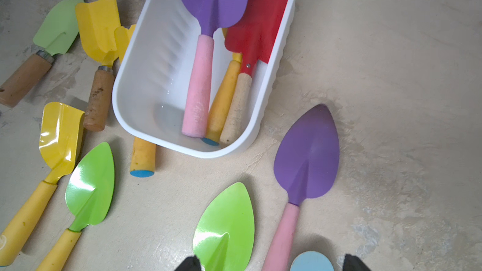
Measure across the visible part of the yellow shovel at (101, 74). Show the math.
True size ≈ 17.7 cm
Endpoints: (96, 1), (105, 121)
Size in the image = sqrt((105 - 96)^2 + (121 - 1)^2) = 120 px
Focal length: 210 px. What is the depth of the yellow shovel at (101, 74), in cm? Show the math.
Distance from the camera = focal length * true size / size in the image = 210 * 17.7 / 120 = 31.0 cm
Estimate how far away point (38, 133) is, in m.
0.313
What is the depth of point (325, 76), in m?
0.271
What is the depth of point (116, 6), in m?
0.303
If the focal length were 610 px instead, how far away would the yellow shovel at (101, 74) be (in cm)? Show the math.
Distance from the camera = focal length * true size / size in the image = 610 * 17.7 / 120 = 90.0 cm
